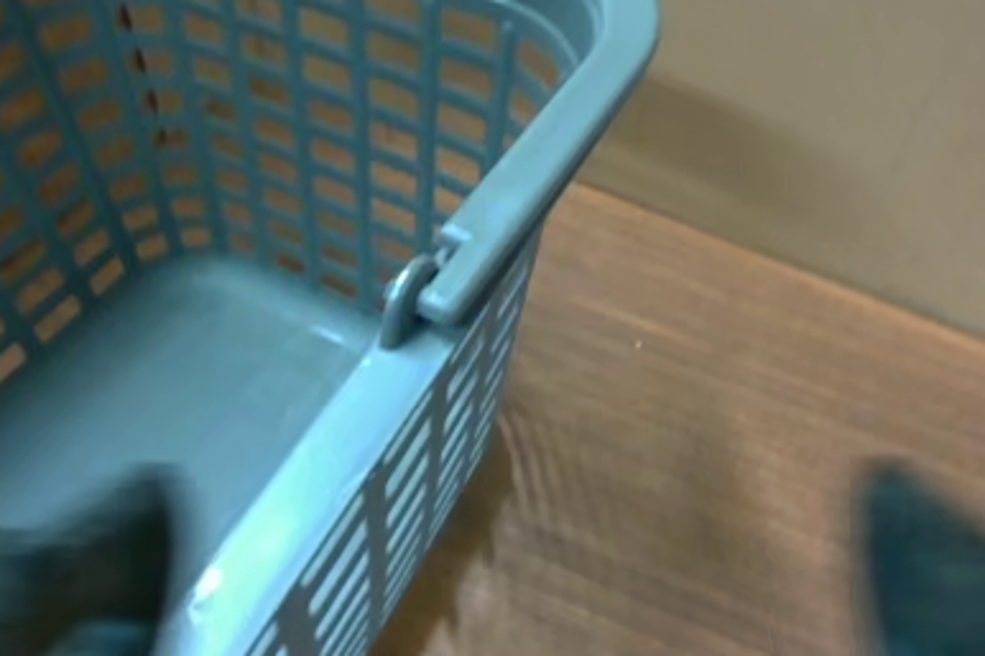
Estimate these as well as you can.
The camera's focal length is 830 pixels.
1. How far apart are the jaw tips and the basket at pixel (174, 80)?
37.7 cm
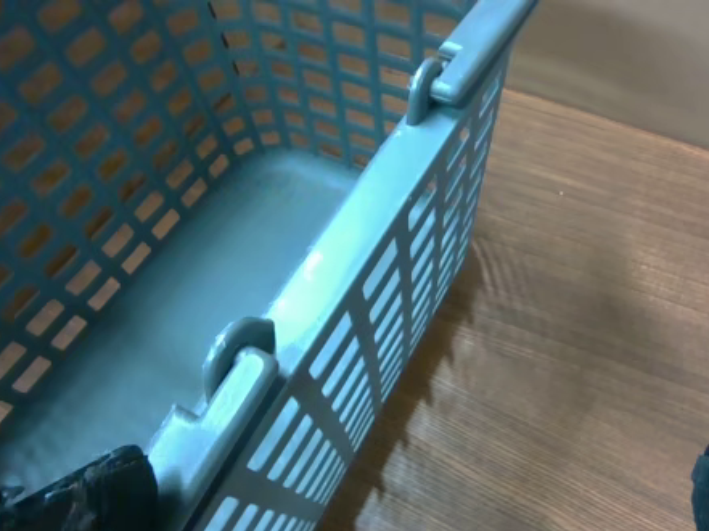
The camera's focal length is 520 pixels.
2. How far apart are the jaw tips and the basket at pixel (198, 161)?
42.9 cm
